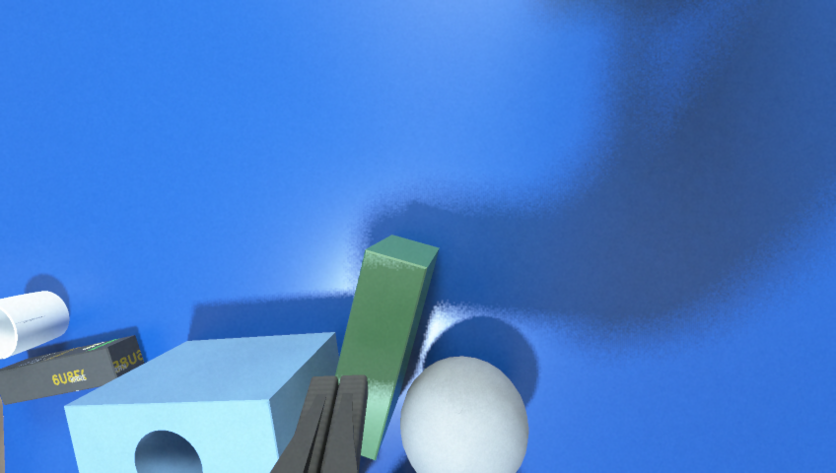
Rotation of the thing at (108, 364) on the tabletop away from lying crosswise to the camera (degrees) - 14°
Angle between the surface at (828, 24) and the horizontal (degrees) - 0°
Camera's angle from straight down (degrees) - 11°
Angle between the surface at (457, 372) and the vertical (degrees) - 14°
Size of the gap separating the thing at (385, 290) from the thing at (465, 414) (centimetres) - 0.5 cm
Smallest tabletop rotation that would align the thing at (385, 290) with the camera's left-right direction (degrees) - 75°
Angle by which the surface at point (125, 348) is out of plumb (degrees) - 0°
